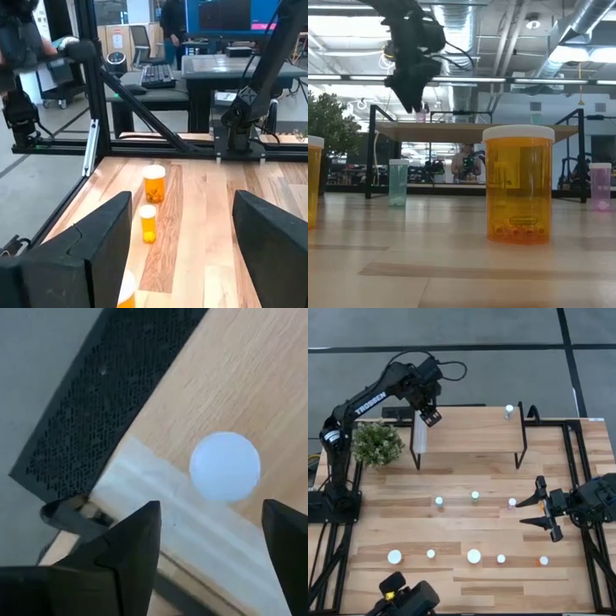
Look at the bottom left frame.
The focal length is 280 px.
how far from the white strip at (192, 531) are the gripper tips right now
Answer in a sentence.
From the fingertips, the distance to the white strip at (192, 531) comes to 6.6 cm.
